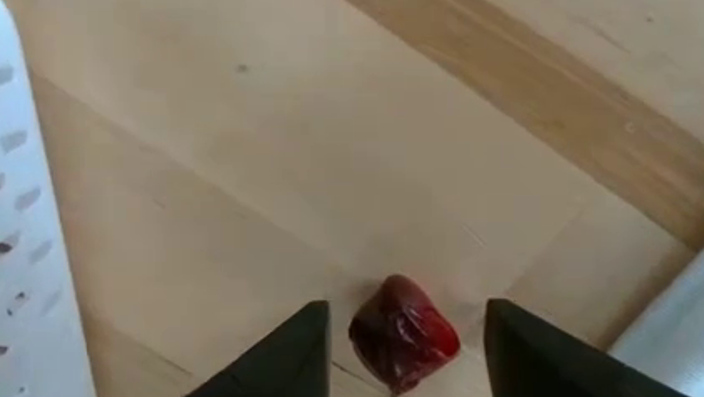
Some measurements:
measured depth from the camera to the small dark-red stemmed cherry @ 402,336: 9.9 cm
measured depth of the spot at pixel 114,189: 11.3 cm
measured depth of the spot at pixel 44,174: 10.6 cm
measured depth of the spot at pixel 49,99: 10.7 cm
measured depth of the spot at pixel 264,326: 12.0 cm
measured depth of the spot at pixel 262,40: 9.9 cm
